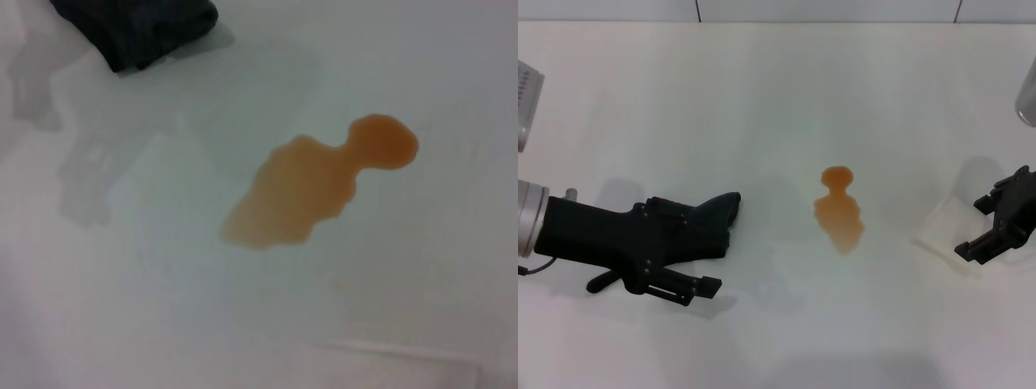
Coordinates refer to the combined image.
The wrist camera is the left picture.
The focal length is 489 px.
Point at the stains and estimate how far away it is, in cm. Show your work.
Position in the image: (316, 183)
Endpoints: (227, 240), (394, 118)
Size in the image = √((394 - 227)² + (240 - 118)²) = 207 px
Physical size ≈ 12.5 cm
Distance from the camera = focal length · physical size / size in the image = 489 · 12.5 / 207 = 29.5 cm
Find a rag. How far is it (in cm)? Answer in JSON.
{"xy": [137, 29], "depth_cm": 31.7}
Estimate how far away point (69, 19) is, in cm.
35.2
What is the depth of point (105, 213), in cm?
28.7
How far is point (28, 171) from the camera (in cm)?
30.5
